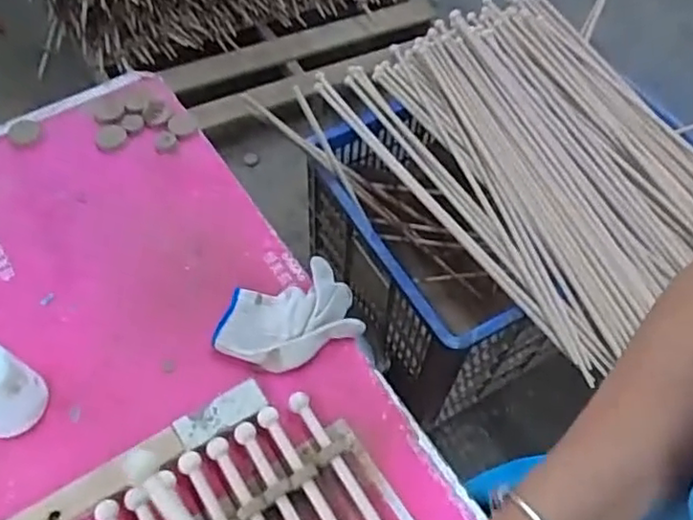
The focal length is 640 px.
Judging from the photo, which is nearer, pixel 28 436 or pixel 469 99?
pixel 28 436

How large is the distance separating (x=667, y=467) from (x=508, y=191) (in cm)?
77.6

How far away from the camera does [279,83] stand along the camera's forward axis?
1.58 metres

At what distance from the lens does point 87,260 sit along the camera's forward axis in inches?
26.74

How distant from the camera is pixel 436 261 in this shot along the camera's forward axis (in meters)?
1.31

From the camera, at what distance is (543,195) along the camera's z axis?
1049 millimetres

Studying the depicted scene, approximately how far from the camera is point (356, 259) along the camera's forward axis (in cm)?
115.8

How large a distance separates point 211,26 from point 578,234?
1145 mm

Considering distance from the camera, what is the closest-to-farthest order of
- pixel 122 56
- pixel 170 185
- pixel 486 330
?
pixel 170 185
pixel 486 330
pixel 122 56

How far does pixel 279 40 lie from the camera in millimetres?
1700

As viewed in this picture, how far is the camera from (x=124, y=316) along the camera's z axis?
0.65 metres

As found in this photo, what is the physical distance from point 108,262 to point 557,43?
0.96 meters

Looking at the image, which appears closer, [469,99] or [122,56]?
[469,99]

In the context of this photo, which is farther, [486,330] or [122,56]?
[122,56]

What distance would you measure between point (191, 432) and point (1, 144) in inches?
16.86

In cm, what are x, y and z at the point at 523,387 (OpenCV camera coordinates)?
(34.7, 25.0, 125.9)

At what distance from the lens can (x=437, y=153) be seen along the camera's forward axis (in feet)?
3.72

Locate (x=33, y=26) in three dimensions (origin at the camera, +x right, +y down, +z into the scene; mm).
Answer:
(-865, -647, 1791)

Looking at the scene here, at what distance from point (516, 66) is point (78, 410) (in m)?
0.94

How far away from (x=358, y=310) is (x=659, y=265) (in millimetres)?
535

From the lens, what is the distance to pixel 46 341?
63.0 cm

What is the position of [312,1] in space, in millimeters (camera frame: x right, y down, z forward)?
(-92, -704, 1741)

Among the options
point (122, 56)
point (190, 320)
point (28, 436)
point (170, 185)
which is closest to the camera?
point (28, 436)
